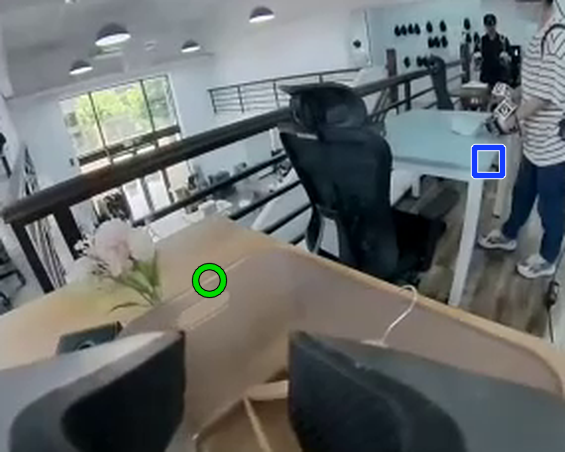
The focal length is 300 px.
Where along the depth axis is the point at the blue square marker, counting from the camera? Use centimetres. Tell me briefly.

The depth is 116 cm.

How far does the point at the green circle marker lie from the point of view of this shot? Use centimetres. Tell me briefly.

37 cm, roughly.

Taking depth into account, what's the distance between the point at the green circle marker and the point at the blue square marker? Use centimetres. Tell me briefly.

That's roughly 129 cm.

